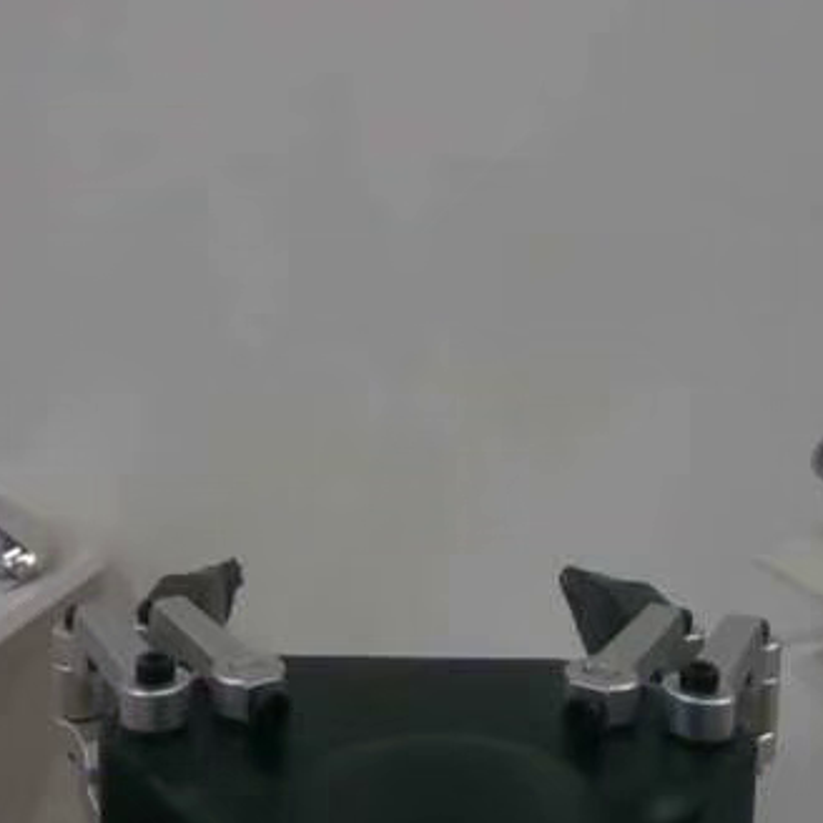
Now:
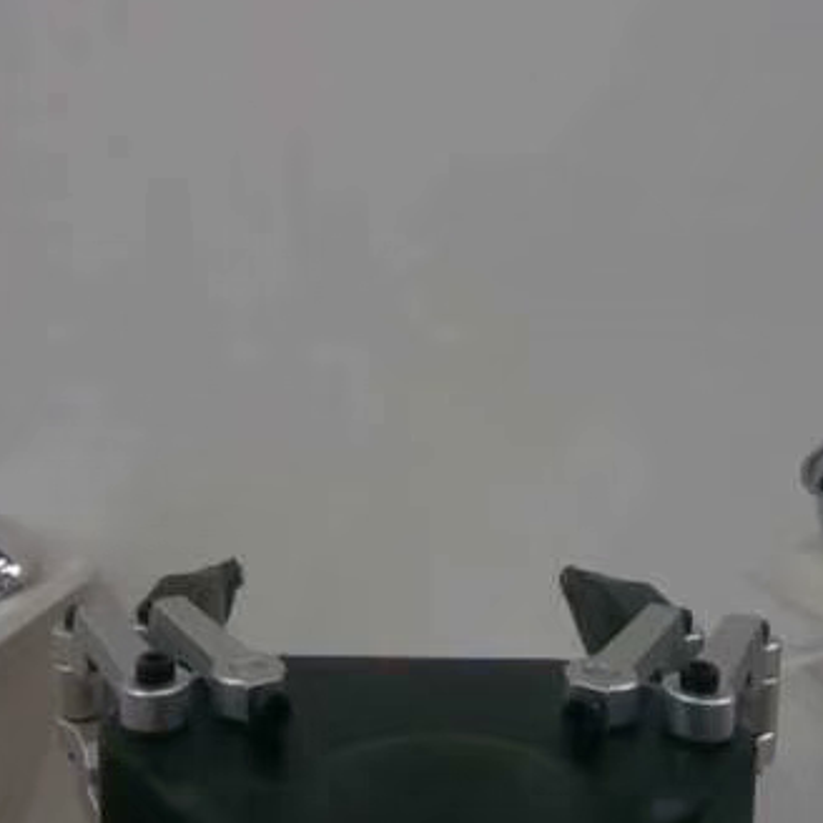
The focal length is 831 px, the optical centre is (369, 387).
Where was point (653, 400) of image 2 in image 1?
[664, 389]
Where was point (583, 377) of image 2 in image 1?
[594, 366]
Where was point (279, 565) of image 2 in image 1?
[285, 561]
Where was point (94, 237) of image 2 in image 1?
[106, 228]
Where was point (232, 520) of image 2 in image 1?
[240, 513]
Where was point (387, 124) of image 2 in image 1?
[398, 113]
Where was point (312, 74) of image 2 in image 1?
[322, 64]
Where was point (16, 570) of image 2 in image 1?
[31, 559]
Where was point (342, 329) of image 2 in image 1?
[353, 319]
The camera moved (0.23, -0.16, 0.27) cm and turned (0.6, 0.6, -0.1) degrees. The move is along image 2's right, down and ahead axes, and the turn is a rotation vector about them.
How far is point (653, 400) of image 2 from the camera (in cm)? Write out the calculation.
Match in image 1: (664, 389)
Lens distortion: small
Without the rotation = (664, 389) rotated by (-0.6, -0.6, 0.1) degrees = (654, 398)
Disparity in y = 398 - 400 = -2 px, too small to triangulate
Depth by eye ~ 68.9 cm
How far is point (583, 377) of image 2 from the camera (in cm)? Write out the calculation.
Match in image 1: (594, 366)
Lens distortion: small
Without the rotation = (594, 366) rotated by (-0.6, -0.6, 0.1) degrees = (585, 375)
Disparity in x = 585 - 583 = 2 px, too small to triangulate
Depth by eye ~ 69.5 cm
